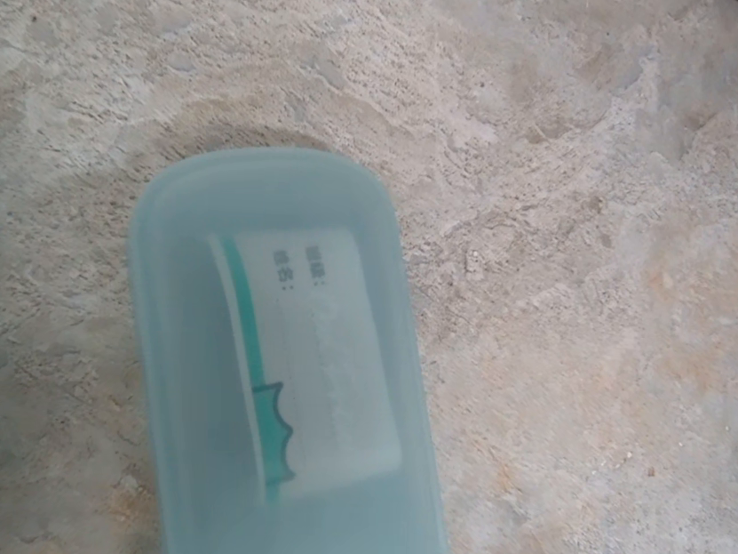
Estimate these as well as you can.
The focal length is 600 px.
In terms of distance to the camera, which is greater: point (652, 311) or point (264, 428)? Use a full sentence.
In terms of distance to the camera, between point (652, 311) and point (264, 428) the larger belongs to point (652, 311).
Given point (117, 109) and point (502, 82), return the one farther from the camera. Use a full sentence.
Comparing point (502, 82) and point (117, 109), the more distant object is point (502, 82).
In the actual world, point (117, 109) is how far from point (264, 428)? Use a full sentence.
A straight line from point (117, 109) to point (264, 428) would be 8.6cm long.
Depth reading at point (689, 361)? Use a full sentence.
Point (689, 361) appears at a camera distance of 23.8cm.
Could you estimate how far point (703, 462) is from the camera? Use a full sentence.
In camera coordinates, point (703, 462) has a depth of 23.4cm.
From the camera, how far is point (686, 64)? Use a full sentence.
As far as I can tell, point (686, 64) is 26.1cm from the camera.
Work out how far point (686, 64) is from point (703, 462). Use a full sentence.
The direct distance between point (686, 64) and point (703, 462) works out to 15.1cm.
